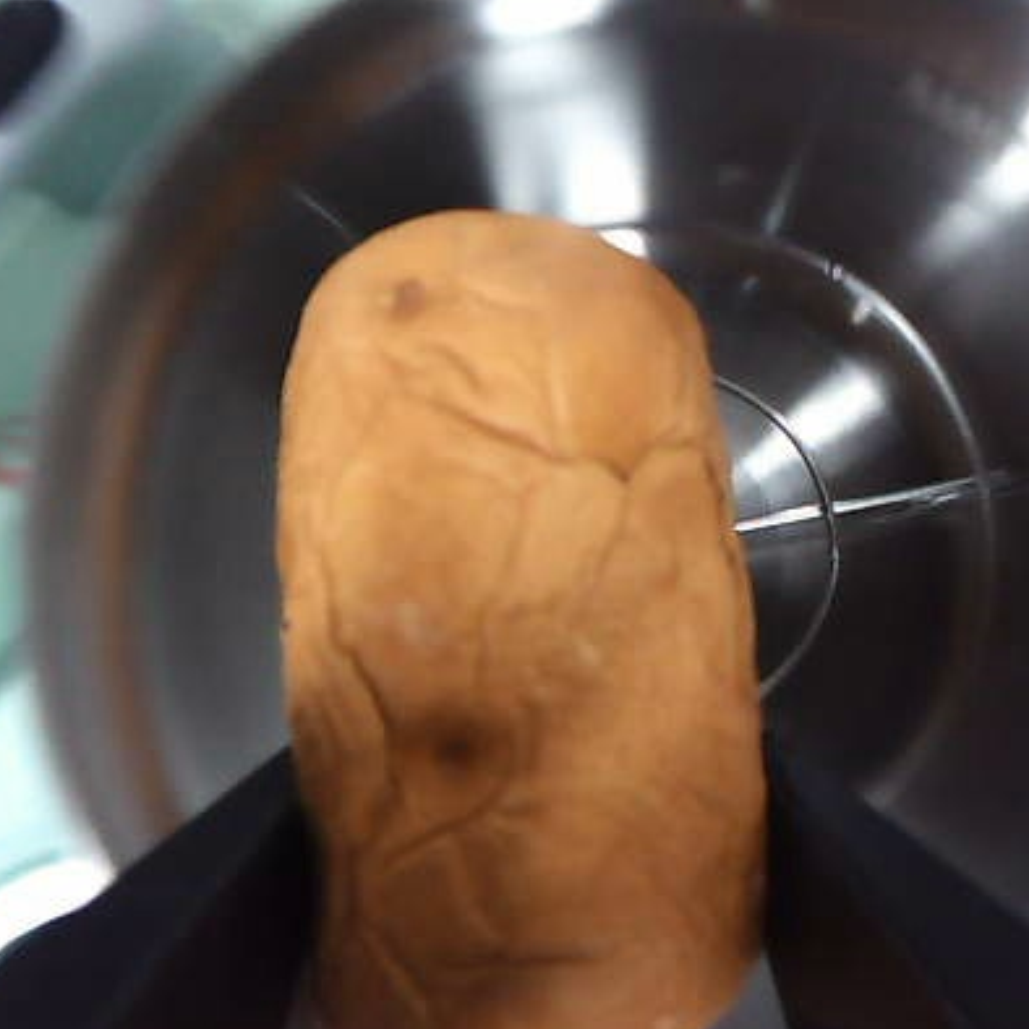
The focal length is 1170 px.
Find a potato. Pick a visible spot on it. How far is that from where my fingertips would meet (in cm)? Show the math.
Where the fingertips would meet: pixel (539, 777), depth ≈ 12.3 cm
Potato: pixel (515, 685), depth ≈ 9.9 cm
Forward = object depth − fingertip depth = 9.9 − 12.3 = -2.4 cm
Right of the fingertips ≈ -0.2 cm
Down from the fingertips ≈ -1.3 cm
Distance = √(forward² + right² + down²) = √((-2.4)² + (-0.2)² + (-1.3)²) = 2.7 cm
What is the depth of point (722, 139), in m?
0.170
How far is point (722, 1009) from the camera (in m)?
0.102
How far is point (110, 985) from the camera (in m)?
0.078
